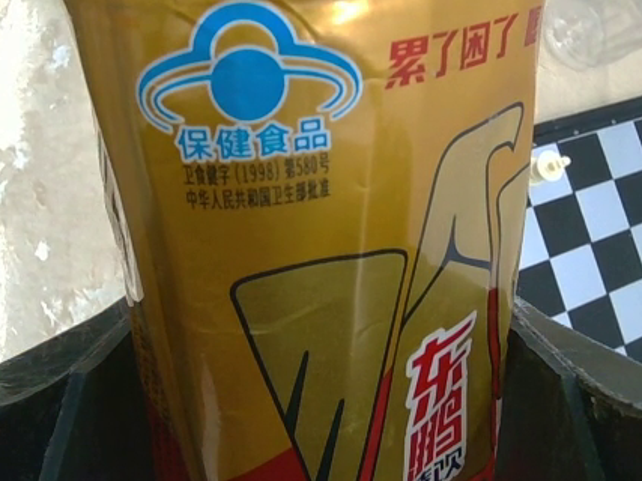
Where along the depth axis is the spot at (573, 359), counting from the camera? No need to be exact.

about 9 cm

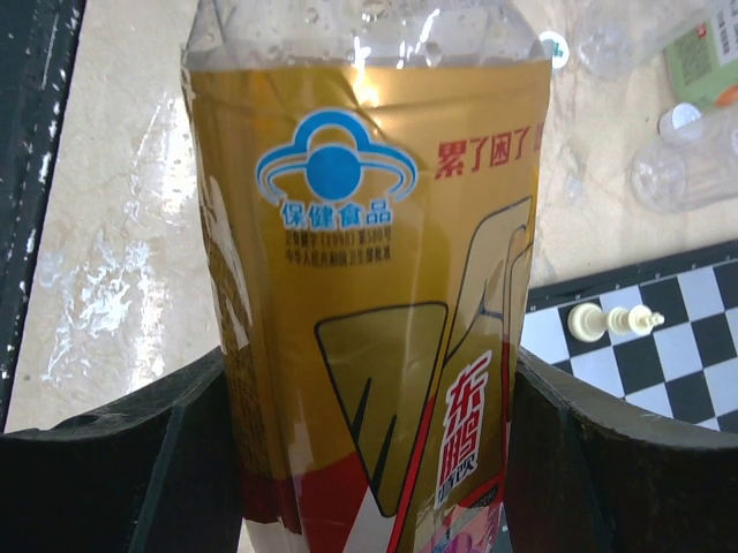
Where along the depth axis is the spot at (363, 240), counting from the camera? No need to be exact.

about 7 cm

